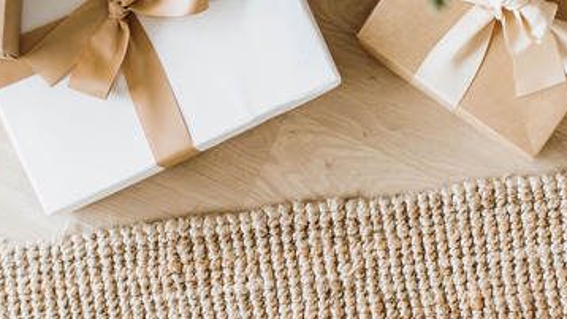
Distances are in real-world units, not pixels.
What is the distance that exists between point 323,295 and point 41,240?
0.35m

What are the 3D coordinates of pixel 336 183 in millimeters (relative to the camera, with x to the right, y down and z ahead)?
(65, 29, 1025)

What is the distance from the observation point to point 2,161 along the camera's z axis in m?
1.04

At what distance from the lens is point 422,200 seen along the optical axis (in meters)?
1.01

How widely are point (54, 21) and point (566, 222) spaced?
634mm

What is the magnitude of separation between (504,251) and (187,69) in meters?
0.44

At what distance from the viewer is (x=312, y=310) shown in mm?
1021

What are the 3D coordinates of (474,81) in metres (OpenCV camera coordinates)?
(0.21, -0.09, 0.92)

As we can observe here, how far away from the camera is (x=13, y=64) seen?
896 millimetres

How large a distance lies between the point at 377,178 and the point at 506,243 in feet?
0.56

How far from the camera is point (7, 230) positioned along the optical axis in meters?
1.05

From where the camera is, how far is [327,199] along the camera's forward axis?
1022 millimetres

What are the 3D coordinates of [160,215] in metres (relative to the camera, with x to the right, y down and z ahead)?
(-0.15, 0.07, 1.04)

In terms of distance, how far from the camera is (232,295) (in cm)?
102

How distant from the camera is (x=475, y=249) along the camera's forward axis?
1.01 metres

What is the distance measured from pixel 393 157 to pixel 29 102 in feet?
1.40

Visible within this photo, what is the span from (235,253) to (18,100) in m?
0.31

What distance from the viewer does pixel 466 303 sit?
101 cm
